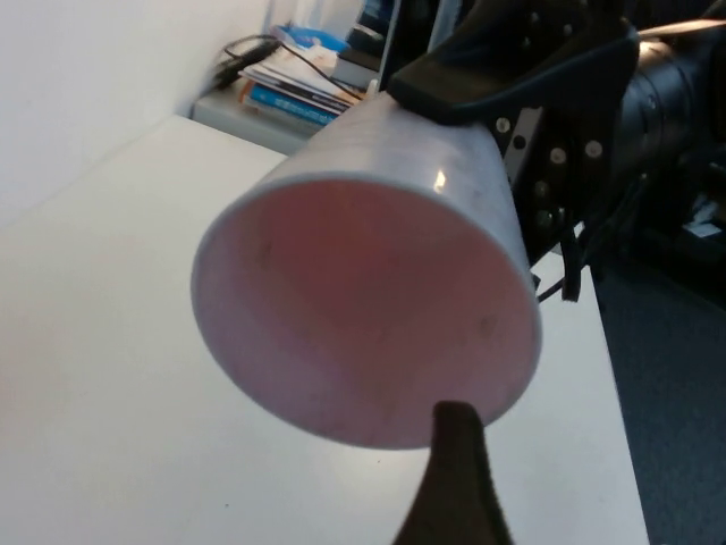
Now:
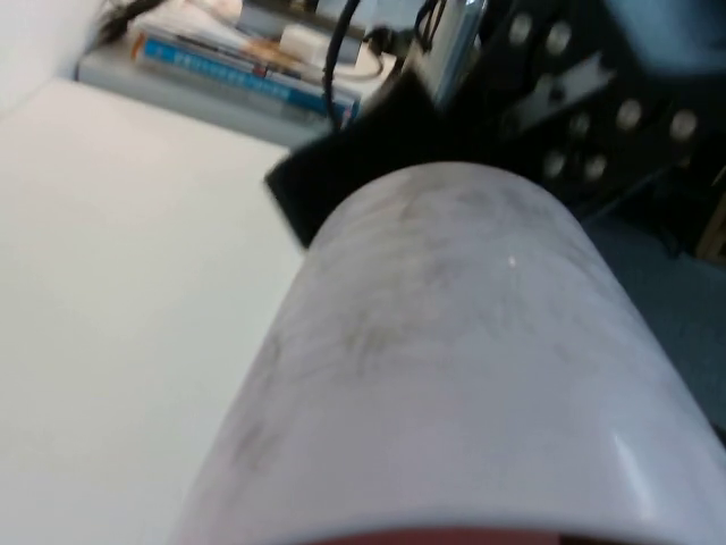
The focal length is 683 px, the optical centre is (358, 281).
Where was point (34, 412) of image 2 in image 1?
[146, 368]
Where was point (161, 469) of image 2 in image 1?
[244, 423]
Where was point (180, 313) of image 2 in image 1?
hidden
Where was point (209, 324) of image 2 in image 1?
hidden
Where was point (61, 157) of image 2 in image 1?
[176, 177]
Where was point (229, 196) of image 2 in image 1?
hidden
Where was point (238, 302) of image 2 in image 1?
hidden
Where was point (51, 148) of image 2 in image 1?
[168, 169]
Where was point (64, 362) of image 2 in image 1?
[171, 333]
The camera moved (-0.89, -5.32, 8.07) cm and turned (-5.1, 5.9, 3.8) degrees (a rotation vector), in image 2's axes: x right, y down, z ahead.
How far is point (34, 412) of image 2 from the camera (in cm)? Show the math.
In image 1: (146, 368)
Lens distortion: small
Without the rotation = (146, 368) rotated by (5.1, -5.9, -3.8) degrees = (73, 325)
Parallax in y = 325 - 412 = -87 px
Pixels from centre = 325 - 281 = 44 px
Depth = (focal length · move down - pixels from centre · move ahead) / parallax = (683 · (-5.32) - 44 · 8.07) / (-87) = (-3633.56 - 355.08) / (-87) = -3988.64 / (-87) = 45.8 cm
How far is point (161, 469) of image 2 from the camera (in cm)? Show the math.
In image 1: (244, 423)
Lens distortion: small
Without the rotation = (244, 423) rotated by (5.1, -5.9, -3.8) degrees = (180, 373)
Parallax in y = 373 - 469 = -96 px
Pixels from centre = 373 - 281 = 92 px
Depth = (focal length · move down - pixels from centre · move ahead) / parallax = (683 · (-5.32) - 92 · 8.07) / (-96) = (-3633.56 - 742.44) / (-96) = -4376 / (-96) = 45.6 cm
